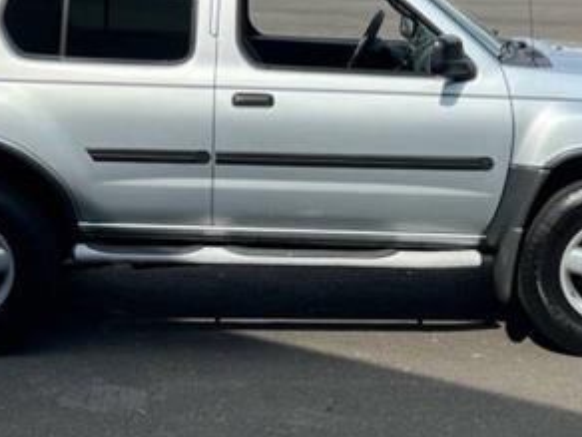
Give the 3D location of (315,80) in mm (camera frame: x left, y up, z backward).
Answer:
(-110, 609, -6120)

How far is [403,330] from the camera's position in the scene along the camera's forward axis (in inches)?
263

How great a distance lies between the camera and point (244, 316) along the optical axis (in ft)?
22.7

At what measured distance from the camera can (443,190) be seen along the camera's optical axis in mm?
6154

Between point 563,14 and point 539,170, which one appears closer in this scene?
point 539,170

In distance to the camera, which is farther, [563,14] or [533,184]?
[563,14]

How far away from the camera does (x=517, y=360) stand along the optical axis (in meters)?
6.22

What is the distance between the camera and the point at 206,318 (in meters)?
6.87

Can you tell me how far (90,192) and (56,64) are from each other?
0.59 metres

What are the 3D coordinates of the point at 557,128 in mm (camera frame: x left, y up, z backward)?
(-1163, 393, -6076)

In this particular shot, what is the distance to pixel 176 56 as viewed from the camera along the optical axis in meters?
6.14

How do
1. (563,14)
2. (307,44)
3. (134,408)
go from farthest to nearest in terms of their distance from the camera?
(563,14) → (307,44) → (134,408)

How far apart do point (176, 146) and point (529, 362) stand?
1836 mm

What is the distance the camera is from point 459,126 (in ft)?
20.0

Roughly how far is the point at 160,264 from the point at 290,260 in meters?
0.59

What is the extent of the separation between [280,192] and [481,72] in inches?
40.8

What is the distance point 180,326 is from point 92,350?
0.53 meters

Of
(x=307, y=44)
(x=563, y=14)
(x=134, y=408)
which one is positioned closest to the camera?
(x=134, y=408)

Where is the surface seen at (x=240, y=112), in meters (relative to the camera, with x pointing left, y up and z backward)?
(0.22, 0.47, -6.10)

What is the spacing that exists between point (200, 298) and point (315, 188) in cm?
136

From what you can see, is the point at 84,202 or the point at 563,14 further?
the point at 563,14

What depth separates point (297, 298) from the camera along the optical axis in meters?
7.26

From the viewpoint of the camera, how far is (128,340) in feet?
21.4
